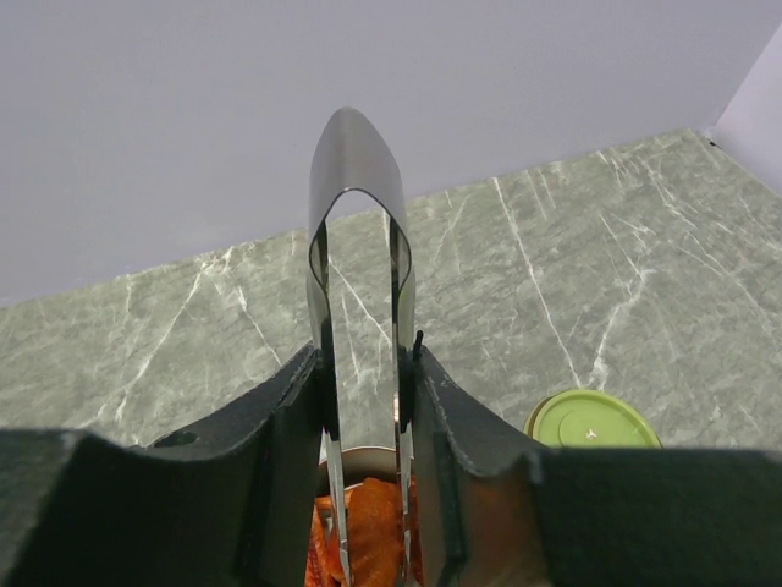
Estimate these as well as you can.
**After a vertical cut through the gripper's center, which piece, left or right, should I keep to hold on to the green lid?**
right

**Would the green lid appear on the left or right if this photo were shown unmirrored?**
right

